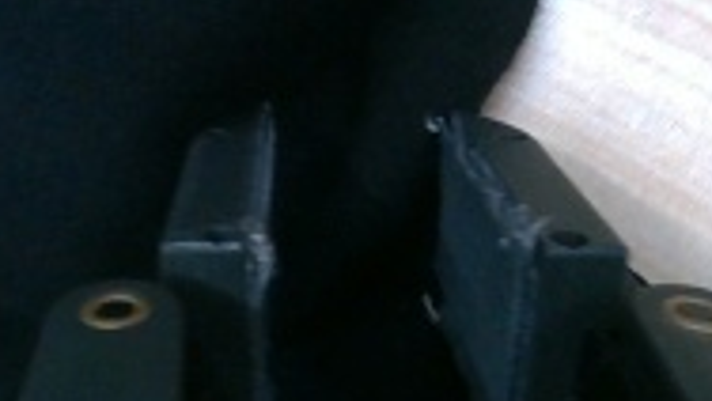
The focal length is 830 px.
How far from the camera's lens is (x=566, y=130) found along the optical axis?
0.12m

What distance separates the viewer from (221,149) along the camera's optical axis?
9.0 centimetres

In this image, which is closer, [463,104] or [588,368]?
[588,368]

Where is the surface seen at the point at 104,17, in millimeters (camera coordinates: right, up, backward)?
(-29, 21, -93)

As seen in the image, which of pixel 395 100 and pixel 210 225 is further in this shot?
pixel 395 100

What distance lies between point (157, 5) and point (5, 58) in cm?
1.9

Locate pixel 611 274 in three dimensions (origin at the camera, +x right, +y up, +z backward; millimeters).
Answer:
(22, -6, -75)

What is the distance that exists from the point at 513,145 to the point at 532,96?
0.080 ft

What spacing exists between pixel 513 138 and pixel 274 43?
0.03m

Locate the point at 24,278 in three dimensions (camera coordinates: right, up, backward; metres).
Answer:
(-0.038, -0.009, -0.091)

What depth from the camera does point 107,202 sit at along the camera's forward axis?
91mm

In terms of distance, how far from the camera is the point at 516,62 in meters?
0.10

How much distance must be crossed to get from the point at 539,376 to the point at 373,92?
3.9 centimetres

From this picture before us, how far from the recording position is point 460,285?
90 millimetres

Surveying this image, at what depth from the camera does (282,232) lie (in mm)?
94

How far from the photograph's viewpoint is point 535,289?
0.07 metres

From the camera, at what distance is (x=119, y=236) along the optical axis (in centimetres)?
9.2

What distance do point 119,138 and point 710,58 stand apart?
8.1cm

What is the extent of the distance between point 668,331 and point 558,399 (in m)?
0.01

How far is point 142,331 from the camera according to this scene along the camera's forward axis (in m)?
0.07

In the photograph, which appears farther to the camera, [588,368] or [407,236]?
[407,236]
